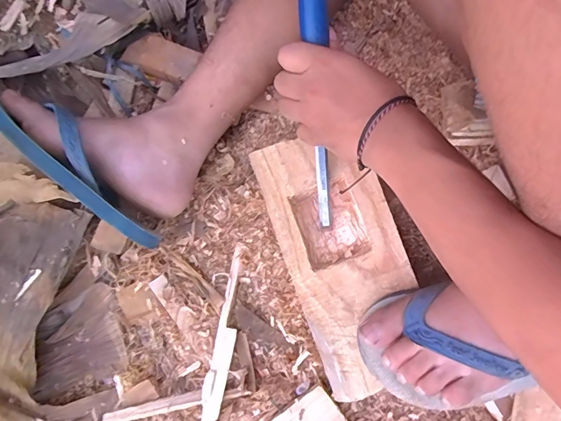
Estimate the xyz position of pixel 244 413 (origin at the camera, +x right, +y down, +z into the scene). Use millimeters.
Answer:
(-39, 221, 433)

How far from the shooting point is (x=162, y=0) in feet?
1.543

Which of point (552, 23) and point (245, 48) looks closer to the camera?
point (552, 23)

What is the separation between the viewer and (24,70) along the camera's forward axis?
47.3cm

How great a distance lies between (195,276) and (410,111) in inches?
11.56

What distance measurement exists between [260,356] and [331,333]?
0.099 meters

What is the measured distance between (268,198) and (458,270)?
209 mm

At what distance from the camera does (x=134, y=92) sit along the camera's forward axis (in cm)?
50.0

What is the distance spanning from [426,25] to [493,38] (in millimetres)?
416

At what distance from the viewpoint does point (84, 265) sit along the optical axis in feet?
1.620

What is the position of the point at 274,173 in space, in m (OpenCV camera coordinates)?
(-0.006, -0.038, 0.407)

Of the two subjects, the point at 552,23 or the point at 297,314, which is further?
the point at 297,314

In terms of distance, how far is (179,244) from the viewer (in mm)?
467

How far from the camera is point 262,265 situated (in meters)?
0.456

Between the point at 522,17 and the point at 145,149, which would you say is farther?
the point at 145,149

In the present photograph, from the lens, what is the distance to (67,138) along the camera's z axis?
1.281ft

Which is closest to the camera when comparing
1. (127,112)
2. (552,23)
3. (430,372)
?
(552,23)

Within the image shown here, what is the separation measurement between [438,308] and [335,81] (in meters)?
0.205

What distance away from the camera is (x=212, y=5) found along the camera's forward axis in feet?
1.640

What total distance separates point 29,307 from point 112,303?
0.086 m

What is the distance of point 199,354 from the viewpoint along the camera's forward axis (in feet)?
1.505

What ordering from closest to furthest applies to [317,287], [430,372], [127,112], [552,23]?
[552,23]
[430,372]
[317,287]
[127,112]

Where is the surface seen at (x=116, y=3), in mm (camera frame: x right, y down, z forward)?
(-204, -258, 495)
